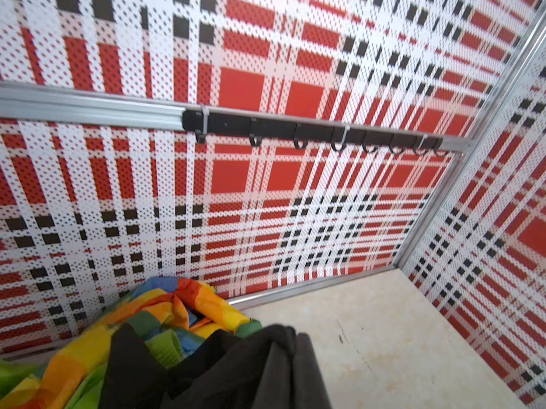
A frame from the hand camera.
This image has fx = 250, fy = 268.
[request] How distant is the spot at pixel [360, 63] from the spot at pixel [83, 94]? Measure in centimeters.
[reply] Straight line: 41.7 cm.
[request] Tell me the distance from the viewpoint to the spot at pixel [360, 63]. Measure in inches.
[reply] Looks like 17.3 in.
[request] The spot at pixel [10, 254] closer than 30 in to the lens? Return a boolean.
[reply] true
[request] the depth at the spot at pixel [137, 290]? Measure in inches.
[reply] Approximately 21.0 in.
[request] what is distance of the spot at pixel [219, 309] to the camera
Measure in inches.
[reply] Its depth is about 20.9 in.
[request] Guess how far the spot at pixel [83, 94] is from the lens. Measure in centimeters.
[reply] Approximately 31.5 cm.
